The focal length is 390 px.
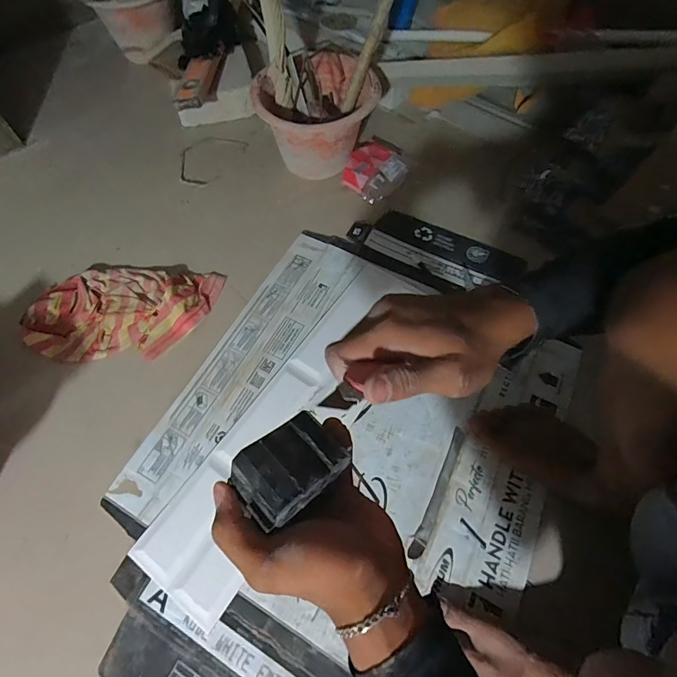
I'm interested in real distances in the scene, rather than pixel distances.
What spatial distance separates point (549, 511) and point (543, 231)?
48.0 centimetres

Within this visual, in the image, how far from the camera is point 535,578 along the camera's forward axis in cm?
53.4

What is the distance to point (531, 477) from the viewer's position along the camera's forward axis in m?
0.59

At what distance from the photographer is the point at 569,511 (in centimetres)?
56.4

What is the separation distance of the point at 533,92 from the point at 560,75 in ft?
0.21

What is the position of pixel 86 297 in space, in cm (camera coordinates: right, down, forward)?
(-45.5, -7.4, 68.5)

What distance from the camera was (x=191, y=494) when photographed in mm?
553

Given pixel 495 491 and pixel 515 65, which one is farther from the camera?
pixel 515 65

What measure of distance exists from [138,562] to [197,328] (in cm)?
35.2

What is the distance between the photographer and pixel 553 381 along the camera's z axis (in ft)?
2.16

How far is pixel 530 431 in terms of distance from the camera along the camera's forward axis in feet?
1.98

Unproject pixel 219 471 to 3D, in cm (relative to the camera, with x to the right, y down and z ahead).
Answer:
(-17.2, 19.0, 56.1)

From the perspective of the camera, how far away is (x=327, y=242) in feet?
2.51

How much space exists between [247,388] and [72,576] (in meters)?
0.33

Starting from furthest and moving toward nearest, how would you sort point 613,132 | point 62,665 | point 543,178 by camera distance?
point 543,178
point 613,132
point 62,665

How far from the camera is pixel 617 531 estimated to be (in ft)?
1.79

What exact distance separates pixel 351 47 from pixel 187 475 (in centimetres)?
97.2

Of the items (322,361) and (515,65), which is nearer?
(322,361)

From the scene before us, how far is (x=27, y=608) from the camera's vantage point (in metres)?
0.50

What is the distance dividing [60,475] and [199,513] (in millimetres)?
212

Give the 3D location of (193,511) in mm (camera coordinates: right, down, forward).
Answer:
(-202, 239, 542)

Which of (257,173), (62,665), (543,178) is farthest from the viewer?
(257,173)

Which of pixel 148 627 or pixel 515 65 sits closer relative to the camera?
pixel 148 627
